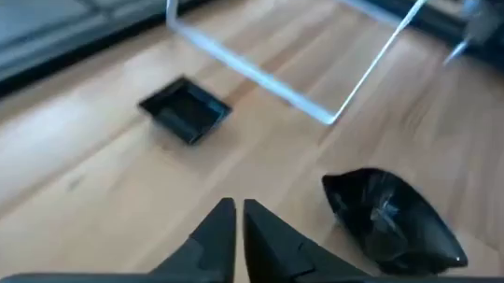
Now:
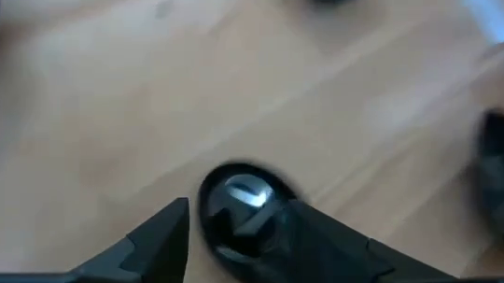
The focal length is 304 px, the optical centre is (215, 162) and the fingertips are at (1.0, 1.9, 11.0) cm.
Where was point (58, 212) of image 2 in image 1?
out of view
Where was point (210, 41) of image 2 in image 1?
[115, 194]
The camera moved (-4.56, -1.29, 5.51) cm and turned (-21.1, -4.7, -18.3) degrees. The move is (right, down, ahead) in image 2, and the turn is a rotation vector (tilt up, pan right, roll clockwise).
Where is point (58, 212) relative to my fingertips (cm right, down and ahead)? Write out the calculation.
In image 1: out of view, so can't triangulate
Estimated depth: about 12.8 cm
Right of the camera = (x - centre x) * depth / focal length = (58 - 215) * 12.8 / 304 = -6.6 cm
Down from the camera = (y - centre y) * depth / focal length = (212 - 162) * 12.8 / 304 = 2.1 cm
Offset = (right, down, depth) - fingertips = (-6.6, 2.1, 12.8) - (1.0, 1.9, 11.0) = (-7.6, 0.2, 1.8) cm
Is that point where the fingertips would close? no
